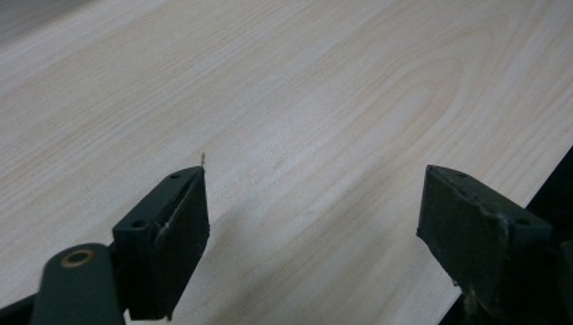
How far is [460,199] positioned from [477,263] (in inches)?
0.56

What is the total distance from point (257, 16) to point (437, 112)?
10.2cm

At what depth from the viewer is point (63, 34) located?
152mm

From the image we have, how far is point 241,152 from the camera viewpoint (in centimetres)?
13.0

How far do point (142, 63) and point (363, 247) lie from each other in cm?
12.9

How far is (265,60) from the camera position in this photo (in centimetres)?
14.9

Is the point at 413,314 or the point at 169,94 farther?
the point at 169,94

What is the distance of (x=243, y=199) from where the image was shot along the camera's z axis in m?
0.122

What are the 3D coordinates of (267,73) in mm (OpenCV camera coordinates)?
(-9, -42, 146)

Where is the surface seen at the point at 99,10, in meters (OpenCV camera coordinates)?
(-0.096, -0.078, 0.158)

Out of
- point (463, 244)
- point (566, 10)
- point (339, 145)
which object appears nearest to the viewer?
point (463, 244)

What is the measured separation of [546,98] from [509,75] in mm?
19

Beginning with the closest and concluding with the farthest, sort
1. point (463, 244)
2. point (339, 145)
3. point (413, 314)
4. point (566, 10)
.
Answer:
point (463, 244) → point (413, 314) → point (339, 145) → point (566, 10)

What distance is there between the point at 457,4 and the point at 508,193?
10.8 centimetres

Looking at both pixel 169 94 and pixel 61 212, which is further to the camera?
pixel 169 94

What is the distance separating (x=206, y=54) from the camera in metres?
0.149

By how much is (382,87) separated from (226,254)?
102 mm

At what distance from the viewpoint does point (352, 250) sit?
116 mm

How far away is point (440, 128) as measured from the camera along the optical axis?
0.450 feet

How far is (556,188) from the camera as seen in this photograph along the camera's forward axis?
0.422 feet

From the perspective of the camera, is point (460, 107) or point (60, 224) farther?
point (460, 107)

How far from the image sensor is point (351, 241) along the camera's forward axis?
11.7 centimetres

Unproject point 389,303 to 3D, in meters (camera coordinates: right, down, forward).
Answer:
(0.037, 0.050, 0.109)
